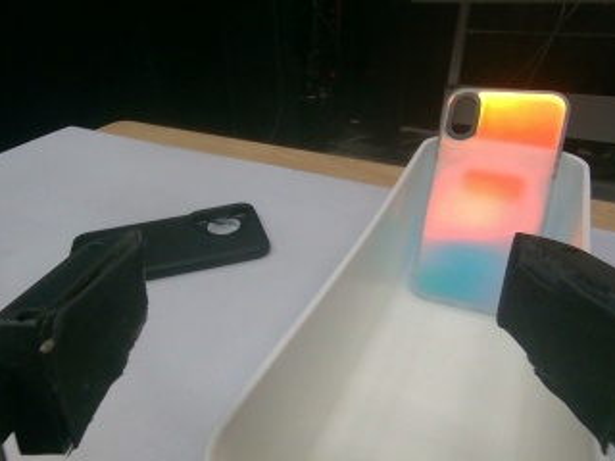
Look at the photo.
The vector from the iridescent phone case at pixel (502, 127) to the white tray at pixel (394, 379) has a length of seventeen centimetres.
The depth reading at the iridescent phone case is twenty-seven centimetres.
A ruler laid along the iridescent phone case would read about fourteen centimetres.
